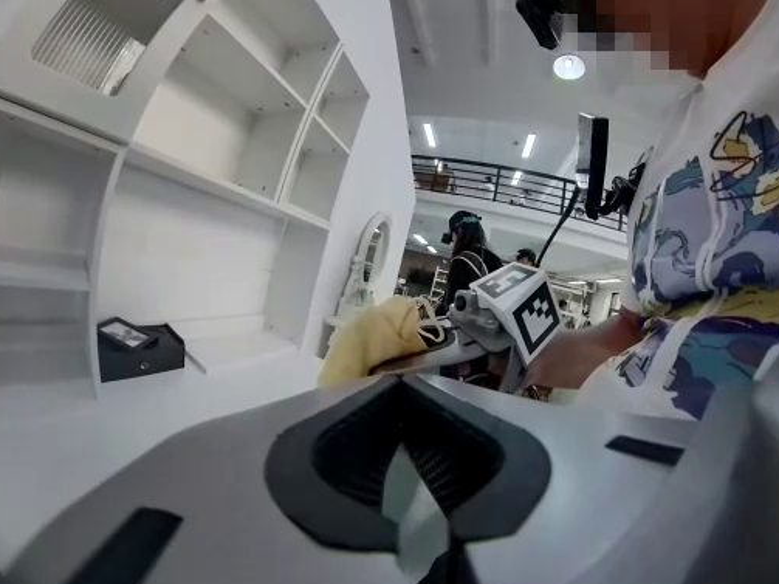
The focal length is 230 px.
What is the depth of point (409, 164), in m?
2.396
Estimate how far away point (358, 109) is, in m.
0.907
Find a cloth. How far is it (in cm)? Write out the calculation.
Pixel: (384, 333)
Edge pixels: (360, 313), (381, 361)
Size in the image = sqrt((381 - 360)^2 + (361 - 313)^2) = 52 px
Physical size ≈ 4.3 cm
Distance = focal length * physical size / size in the image = 230 * 4.3 / 52 = 19.0 cm
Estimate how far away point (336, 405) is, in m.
0.074
